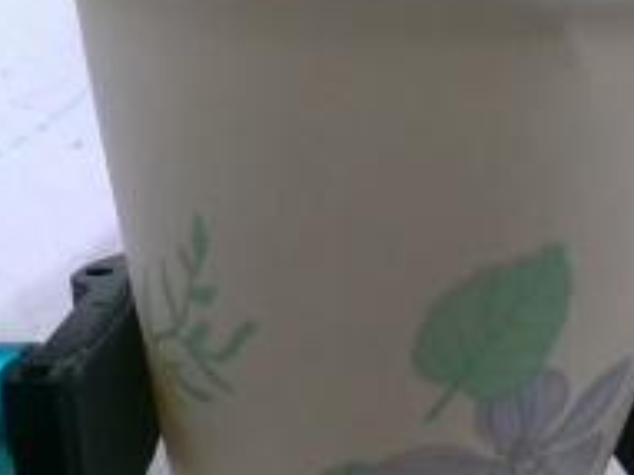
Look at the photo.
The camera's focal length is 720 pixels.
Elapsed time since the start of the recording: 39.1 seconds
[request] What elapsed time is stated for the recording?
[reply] The stated elapsed time is 39.1 seconds.
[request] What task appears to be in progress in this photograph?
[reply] A gripper appears to be grasping or handling a cup with a floral pattern.
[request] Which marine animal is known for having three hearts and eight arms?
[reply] The octopus
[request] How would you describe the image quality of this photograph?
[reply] Somewhat soft and grainy, with the main object in shade
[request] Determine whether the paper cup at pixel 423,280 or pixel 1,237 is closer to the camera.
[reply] the paper cup at pixel 423,280
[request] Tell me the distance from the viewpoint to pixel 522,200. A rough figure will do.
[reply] approximately 2 inches
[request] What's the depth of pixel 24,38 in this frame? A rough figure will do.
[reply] approximately 8 inches
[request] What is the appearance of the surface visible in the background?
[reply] A pale, whitish surface with faint marks
